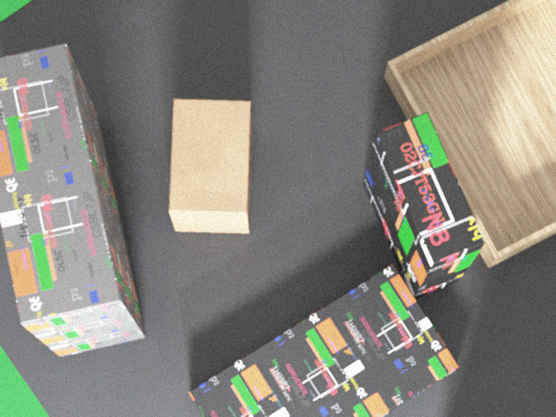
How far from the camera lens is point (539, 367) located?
136.5 centimetres

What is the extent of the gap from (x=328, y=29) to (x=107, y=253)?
332 mm

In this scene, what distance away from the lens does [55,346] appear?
130.0 centimetres

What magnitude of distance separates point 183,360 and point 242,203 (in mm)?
142

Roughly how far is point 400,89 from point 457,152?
0.232 feet

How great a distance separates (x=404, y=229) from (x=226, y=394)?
7.32 inches

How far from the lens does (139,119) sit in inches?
55.08

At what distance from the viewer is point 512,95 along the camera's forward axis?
4.590 ft

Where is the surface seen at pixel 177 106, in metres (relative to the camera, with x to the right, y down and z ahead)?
(-0.072, -0.073, 1.313)

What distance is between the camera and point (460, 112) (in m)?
1.397

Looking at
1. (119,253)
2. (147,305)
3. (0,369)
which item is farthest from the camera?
(0,369)

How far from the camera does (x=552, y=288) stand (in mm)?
1375

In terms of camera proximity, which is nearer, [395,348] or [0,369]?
[395,348]

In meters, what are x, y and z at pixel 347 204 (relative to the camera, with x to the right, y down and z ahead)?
(0.053, -0.003, 1.387)

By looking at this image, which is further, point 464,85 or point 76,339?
point 464,85

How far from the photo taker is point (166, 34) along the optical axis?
141.1cm

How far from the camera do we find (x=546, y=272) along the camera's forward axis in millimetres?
1378

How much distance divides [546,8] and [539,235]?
0.191 metres

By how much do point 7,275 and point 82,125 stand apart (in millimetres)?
236

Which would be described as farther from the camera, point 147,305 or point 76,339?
point 147,305

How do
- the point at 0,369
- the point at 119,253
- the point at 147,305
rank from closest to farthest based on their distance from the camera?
the point at 119,253
the point at 147,305
the point at 0,369

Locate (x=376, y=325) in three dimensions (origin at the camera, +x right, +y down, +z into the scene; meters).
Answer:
(0.072, 0.085, 1.336)

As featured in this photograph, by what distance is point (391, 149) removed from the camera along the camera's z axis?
3.963 ft
